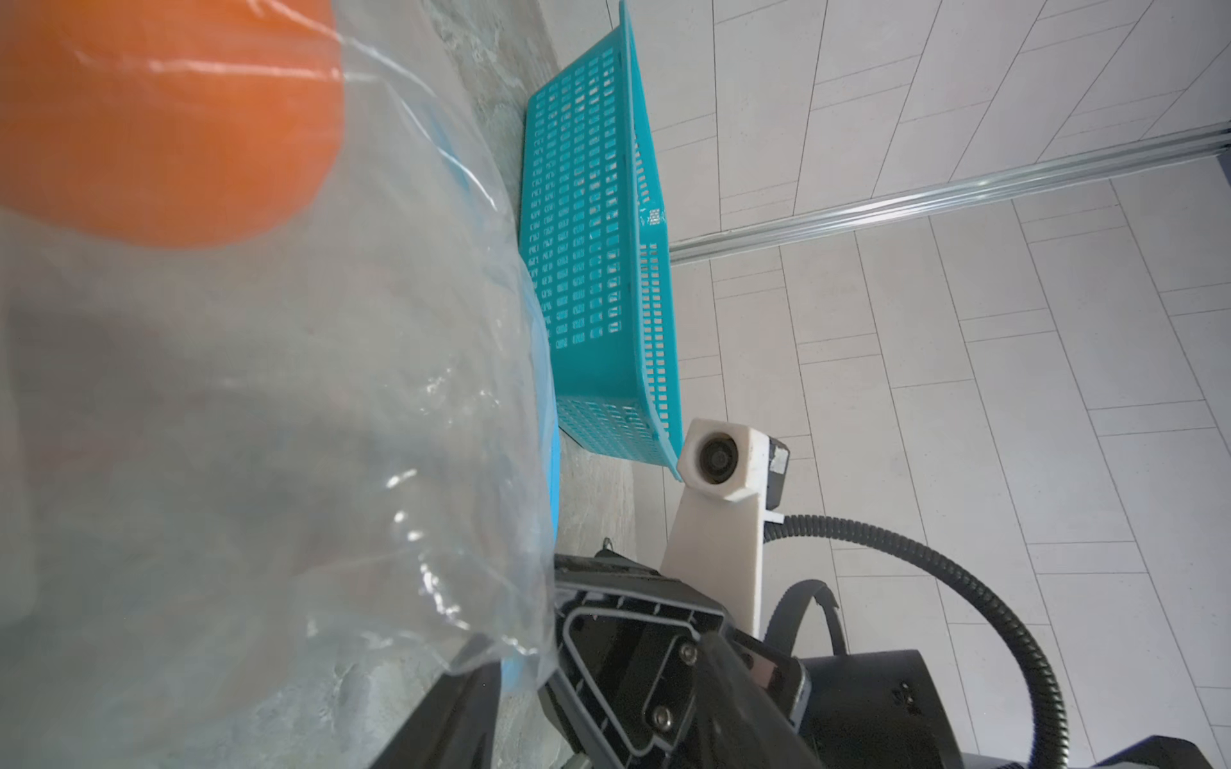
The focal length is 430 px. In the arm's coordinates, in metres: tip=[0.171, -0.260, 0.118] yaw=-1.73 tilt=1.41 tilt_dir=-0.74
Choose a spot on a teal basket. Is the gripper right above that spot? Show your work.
Teal basket: at (596, 254)
Where the gripper would land: (230, 650)
Error right in the picture ≈ 0.101 m
Error up in the picture ≈ 0.226 m
Picture right, in the arm's axes = (cos(yaw), sin(yaw)) = (cos(-1.73), sin(-1.73)) = (-0.159, -0.987)
Picture up, in the arm's axes = (-sin(yaw), cos(yaw)) = (0.987, -0.159)
Move = error right · picture right + error up · picture up = 0.101 · (-0.159, -0.987) + 0.226 · (0.987, -0.159) = (0.207, -0.136) m
Target = tip + move = (0.171, -0.260) + (0.207, -0.136) = (0.378, -0.396) m
Distance to move = √(0.207² + (-0.136)²) = 0.248 m
Lined up (within 0.02 m)? 0.248 ≥ 0.02, so no
